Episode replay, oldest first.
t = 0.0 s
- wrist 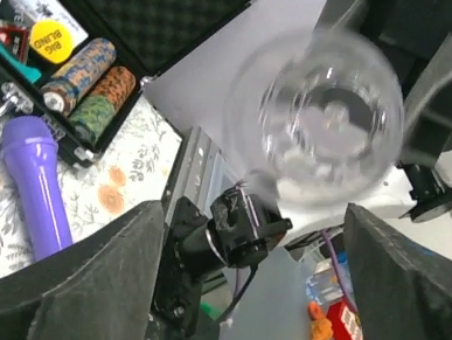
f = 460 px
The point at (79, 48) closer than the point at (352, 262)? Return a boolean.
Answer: False
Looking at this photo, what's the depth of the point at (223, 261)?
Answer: It's 21.9 in away.
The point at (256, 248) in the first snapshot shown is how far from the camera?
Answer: The point at (256, 248) in the first snapshot shown sits about 20.4 in away.
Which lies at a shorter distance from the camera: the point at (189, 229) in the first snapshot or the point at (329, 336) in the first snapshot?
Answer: The point at (189, 229) in the first snapshot is nearer the lens.
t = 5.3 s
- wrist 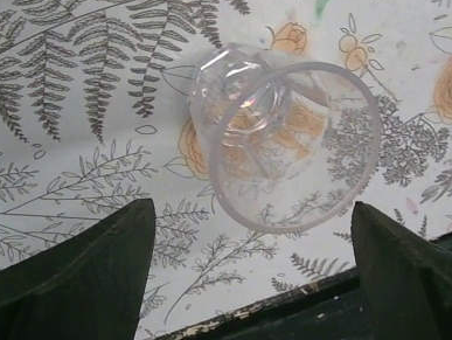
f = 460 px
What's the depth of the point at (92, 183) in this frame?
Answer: The depth is 8.5 in.
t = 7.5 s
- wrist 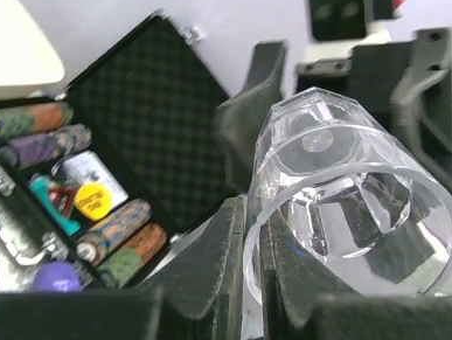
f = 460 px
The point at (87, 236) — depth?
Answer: About 22.4 in.
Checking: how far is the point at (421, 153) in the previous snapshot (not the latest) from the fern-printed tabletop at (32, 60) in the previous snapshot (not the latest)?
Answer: Around 8.4 in, point to point.
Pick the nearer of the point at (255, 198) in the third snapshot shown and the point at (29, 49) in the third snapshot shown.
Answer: The nearer one is the point at (255, 198) in the third snapshot shown.
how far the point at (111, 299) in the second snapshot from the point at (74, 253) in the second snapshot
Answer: It comes to 0.6 in.
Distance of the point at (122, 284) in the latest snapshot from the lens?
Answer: Roughly 21.8 in.
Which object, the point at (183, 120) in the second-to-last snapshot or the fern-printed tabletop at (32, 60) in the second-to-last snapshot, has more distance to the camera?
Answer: The point at (183, 120) in the second-to-last snapshot, I'd say.
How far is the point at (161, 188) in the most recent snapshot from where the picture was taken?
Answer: 29.1 in or so.
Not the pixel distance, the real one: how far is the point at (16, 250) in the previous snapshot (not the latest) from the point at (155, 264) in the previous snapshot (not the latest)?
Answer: It's about 2.6 in.
